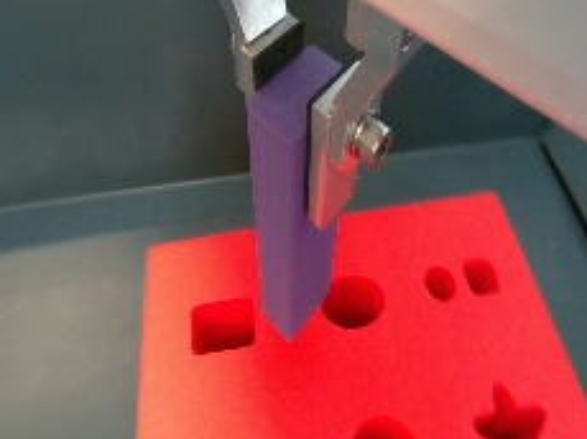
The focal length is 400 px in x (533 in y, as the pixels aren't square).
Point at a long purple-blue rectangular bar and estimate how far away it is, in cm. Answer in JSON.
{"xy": [297, 259], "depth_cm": 16.6}
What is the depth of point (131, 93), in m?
0.299
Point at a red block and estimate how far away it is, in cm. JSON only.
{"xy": [432, 419], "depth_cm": 19.9}
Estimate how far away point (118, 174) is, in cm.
33.0
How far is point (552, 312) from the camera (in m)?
0.279
